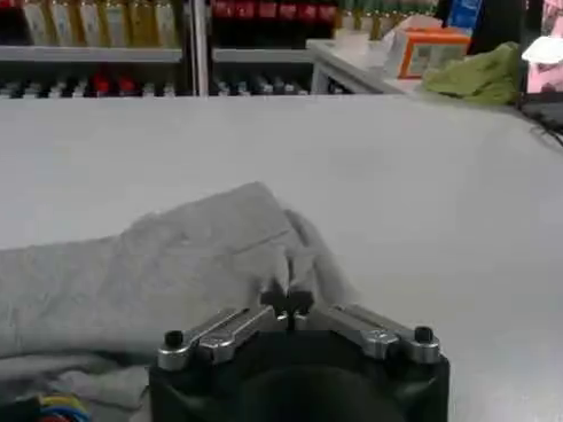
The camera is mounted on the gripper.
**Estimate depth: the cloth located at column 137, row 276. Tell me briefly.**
The distance between the lens and the cloth located at column 137, row 276 is 23.5 centimeters.

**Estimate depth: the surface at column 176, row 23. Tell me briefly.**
The distance between the lens and the surface at column 176, row 23 is 119.6 centimeters.

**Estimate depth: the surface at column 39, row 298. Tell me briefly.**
The distance between the lens and the surface at column 39, row 298 is 21.7 centimeters.

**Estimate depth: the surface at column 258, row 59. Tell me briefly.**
The distance between the lens and the surface at column 258, row 59 is 130.6 centimeters.

